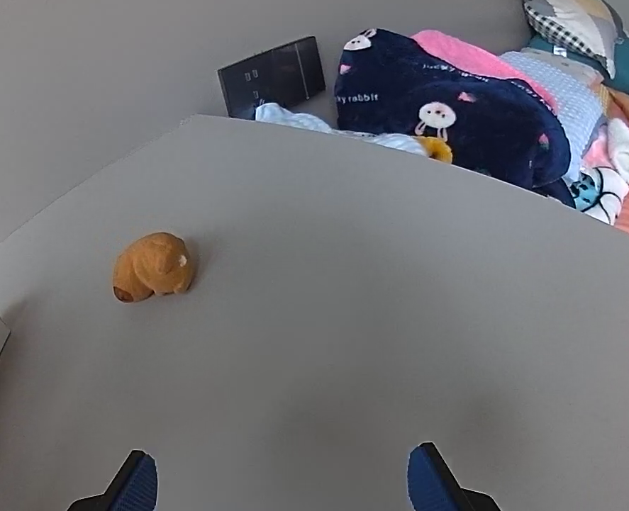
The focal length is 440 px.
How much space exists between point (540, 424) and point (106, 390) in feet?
0.639

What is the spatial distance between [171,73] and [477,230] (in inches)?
13.55

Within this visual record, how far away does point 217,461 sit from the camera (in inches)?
5.96

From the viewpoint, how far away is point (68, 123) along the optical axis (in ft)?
1.130

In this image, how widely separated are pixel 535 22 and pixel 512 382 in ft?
5.394

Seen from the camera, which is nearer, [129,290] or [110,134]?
[129,290]

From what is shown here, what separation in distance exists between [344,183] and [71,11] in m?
0.292

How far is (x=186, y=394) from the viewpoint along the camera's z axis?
17.8 centimetres

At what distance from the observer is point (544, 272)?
0.211 metres

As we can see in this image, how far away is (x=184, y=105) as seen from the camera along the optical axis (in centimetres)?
44.2

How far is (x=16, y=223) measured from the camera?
0.331 meters

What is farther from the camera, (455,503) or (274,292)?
(274,292)

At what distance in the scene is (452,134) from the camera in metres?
0.445

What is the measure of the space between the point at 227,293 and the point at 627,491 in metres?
0.211

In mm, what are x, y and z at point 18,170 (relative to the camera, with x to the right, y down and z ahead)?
(-257, -89, 318)

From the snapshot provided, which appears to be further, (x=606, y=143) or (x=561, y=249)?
(x=606, y=143)

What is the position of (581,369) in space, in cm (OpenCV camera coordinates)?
(12.1, 4.4, 16.4)

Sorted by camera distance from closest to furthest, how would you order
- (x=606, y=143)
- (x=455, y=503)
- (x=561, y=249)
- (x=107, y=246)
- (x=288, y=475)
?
1. (x=455, y=503)
2. (x=288, y=475)
3. (x=561, y=249)
4. (x=107, y=246)
5. (x=606, y=143)

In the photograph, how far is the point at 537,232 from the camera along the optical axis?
23.6cm

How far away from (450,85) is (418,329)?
37.9 centimetres

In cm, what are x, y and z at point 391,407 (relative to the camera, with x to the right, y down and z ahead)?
(3.1, 5.9, 16.3)

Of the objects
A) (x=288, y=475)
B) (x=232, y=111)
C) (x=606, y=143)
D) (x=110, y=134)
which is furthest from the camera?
(x=606, y=143)

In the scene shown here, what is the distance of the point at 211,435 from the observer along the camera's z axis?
0.527ft
